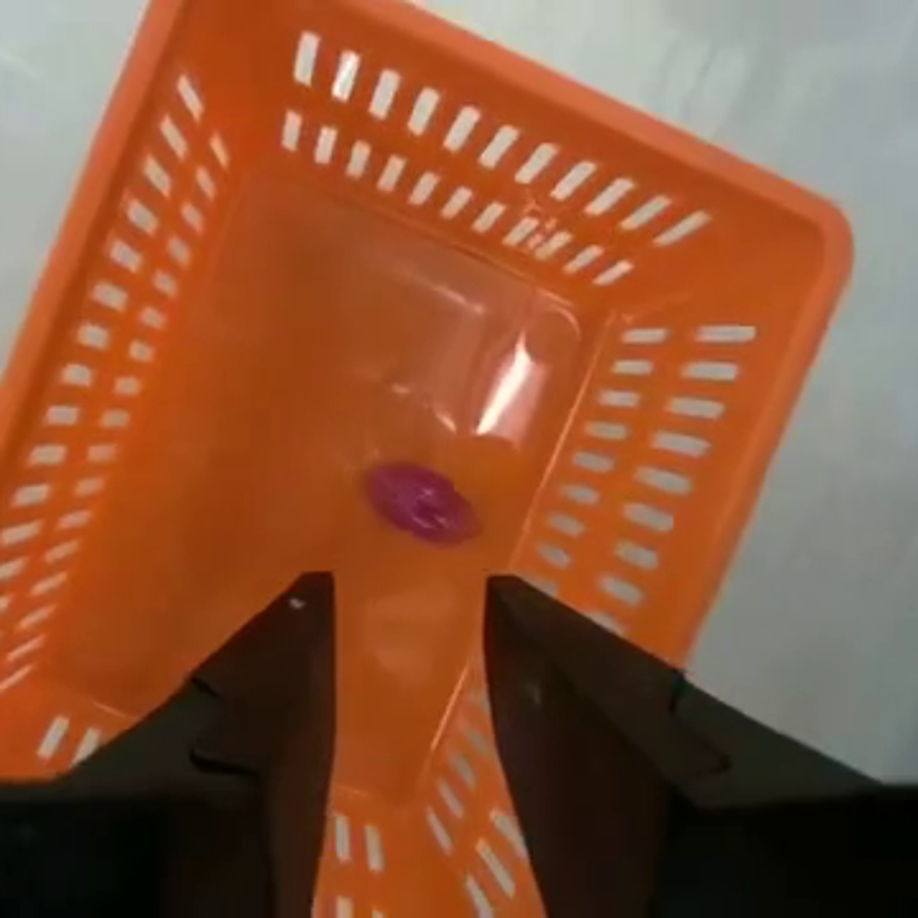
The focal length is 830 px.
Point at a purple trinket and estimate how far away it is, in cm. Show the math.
Pixel: (414, 501)
Opposite edges: (367, 477), (474, 525)
Apparent span = √((474 - 367)² + (525 - 477)²) = 117 px
Physical span ≈ 2.6 cm
Depth = focal length · physical span / apparent span = 830 · 2.6 / 117 = 18.4 cm
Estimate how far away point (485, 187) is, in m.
0.16
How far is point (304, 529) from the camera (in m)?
0.18
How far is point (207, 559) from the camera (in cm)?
18.1
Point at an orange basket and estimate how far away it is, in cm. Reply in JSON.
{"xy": [279, 460], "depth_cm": 18.1}
